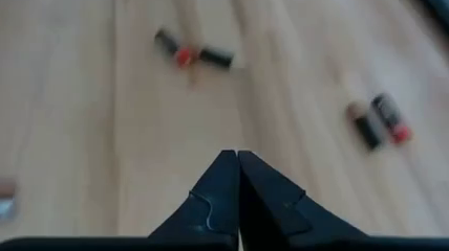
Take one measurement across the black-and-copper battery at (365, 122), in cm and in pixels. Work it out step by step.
True size ~ 4.6 cm
Endpoints: (352, 102), (379, 144)
Size in the image = sqrt((379 - 352)**2 + (144 - 102)**2) = 50 px
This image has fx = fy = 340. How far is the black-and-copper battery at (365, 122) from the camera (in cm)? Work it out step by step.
Depth = focal length * true size / size in the image = 340 * 4.6 / 50 = 31.3 cm
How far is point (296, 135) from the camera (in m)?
0.311
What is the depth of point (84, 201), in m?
0.262
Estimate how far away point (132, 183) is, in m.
0.274
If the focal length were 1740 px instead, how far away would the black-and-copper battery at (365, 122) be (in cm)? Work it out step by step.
Depth = focal length * true size / size in the image = 1740 * 4.6 / 50 = 160.1 cm
